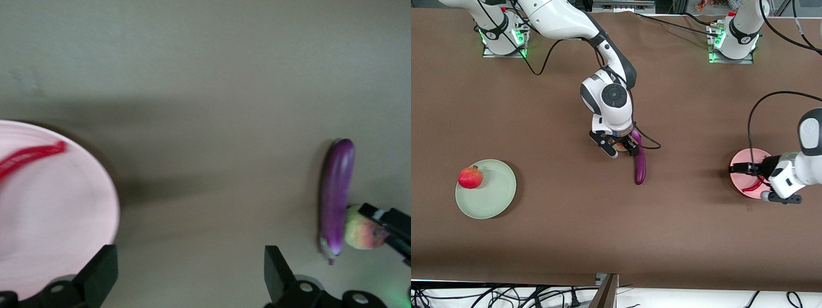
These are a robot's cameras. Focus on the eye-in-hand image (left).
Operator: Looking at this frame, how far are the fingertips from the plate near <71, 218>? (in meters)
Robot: 0.190
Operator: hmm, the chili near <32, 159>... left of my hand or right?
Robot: left
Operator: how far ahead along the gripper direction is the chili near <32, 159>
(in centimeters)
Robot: 9.3
